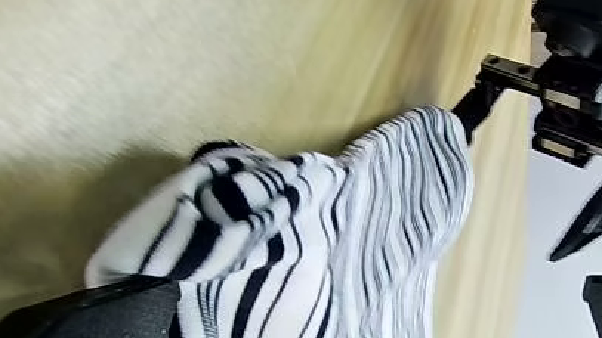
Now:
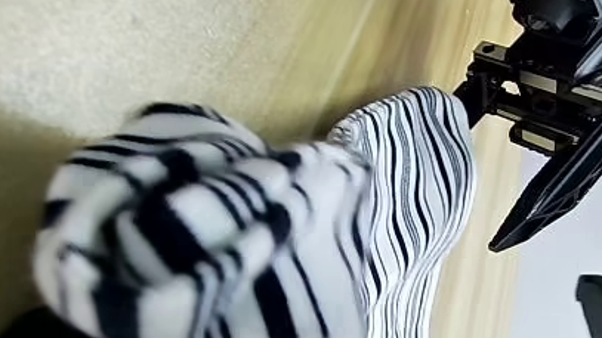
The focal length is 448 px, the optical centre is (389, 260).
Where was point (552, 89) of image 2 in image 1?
moved
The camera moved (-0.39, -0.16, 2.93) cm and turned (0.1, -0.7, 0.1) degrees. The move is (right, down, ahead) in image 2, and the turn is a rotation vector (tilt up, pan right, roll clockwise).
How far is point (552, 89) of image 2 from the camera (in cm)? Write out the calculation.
In image 1: it moved, so can't triangulate
Depth ≈ 23.1 cm
